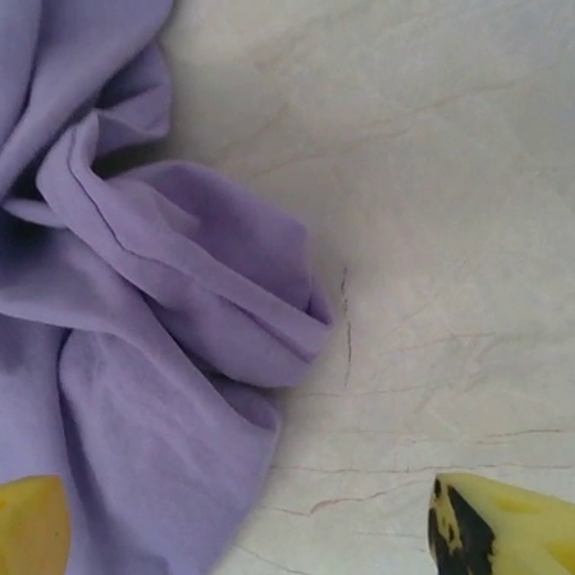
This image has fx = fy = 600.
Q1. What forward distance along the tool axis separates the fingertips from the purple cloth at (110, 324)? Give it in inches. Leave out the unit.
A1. 3.2

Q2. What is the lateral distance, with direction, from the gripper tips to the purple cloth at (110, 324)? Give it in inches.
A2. left 1.5

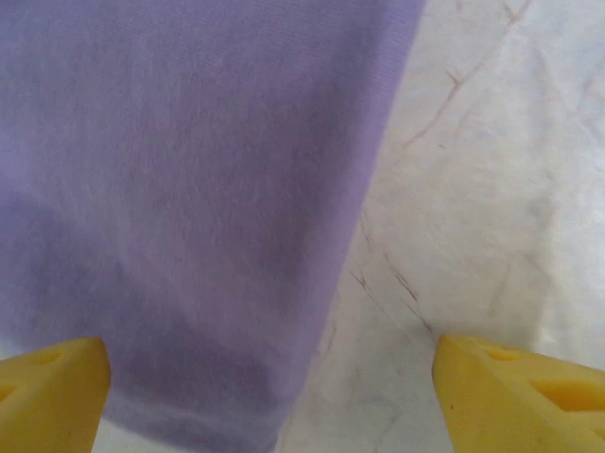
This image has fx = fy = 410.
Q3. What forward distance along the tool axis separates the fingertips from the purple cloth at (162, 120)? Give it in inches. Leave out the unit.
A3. 1.4

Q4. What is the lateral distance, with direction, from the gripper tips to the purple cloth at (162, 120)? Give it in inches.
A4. left 1.1

